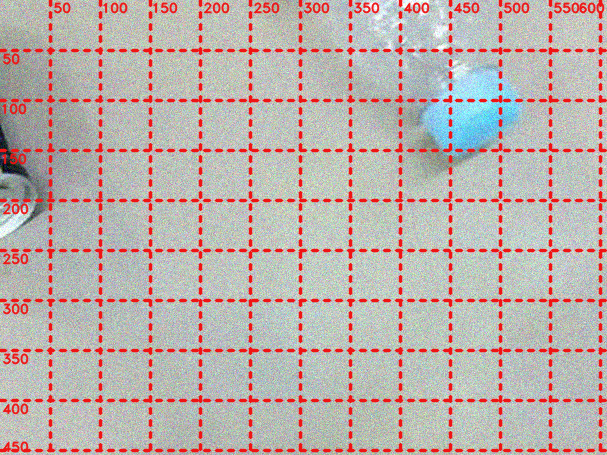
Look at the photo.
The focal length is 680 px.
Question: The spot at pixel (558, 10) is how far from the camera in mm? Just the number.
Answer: 271

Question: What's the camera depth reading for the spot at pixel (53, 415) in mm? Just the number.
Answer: 242

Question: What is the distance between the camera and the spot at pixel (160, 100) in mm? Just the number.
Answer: 271

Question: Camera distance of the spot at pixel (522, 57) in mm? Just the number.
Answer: 267

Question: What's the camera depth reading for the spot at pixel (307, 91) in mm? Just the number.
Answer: 268

